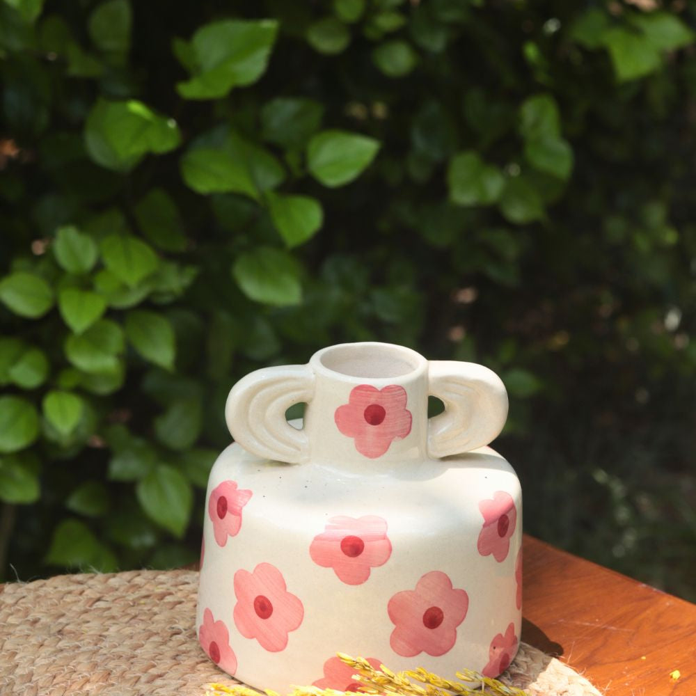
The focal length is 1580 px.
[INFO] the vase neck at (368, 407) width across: 2 inches
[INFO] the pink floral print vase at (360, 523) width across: 6 inches
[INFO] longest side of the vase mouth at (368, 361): 2 inches
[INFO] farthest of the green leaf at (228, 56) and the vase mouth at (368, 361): The green leaf
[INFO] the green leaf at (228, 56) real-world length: 3 inches
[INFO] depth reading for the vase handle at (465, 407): 29 inches
